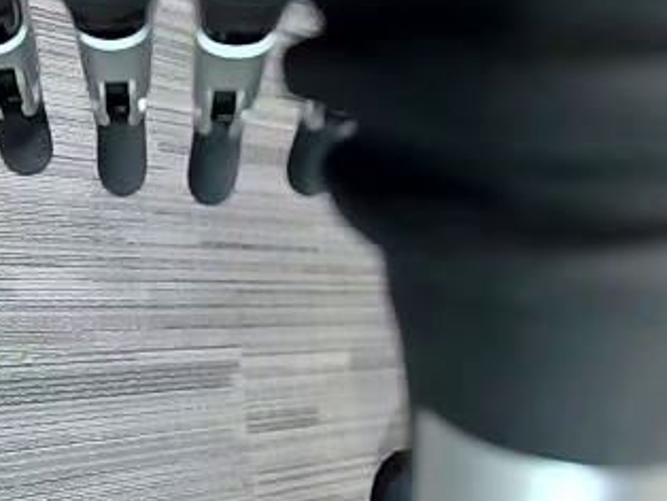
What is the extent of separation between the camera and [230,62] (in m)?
0.140

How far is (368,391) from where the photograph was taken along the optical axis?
849 millimetres

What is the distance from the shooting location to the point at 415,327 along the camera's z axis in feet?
0.217

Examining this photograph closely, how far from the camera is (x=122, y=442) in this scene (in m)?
0.624

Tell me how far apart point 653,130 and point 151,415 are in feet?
2.155

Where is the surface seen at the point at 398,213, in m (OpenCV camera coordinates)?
(0.006, -0.003, 0.063)

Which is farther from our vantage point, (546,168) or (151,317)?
(151,317)

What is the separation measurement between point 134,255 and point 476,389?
641mm

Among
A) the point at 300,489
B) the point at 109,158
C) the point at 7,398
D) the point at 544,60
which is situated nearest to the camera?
the point at 544,60

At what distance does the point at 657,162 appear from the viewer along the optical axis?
0.175ft

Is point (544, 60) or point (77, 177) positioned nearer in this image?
point (544, 60)

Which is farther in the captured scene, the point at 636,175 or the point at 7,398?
the point at 7,398

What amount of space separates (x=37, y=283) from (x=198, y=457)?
247 millimetres

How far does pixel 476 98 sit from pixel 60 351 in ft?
2.029

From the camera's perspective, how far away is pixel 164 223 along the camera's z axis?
696mm

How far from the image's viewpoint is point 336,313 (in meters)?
0.835

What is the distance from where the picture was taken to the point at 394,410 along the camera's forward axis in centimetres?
87.3

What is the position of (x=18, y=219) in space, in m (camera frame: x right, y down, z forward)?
(-0.297, -0.030, 0.593)

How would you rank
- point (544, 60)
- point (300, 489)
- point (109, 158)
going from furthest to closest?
point (300, 489), point (109, 158), point (544, 60)

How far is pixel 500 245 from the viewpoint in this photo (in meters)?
0.058

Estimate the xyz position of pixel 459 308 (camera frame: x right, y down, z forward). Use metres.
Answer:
(0.011, 0.005, 0.062)
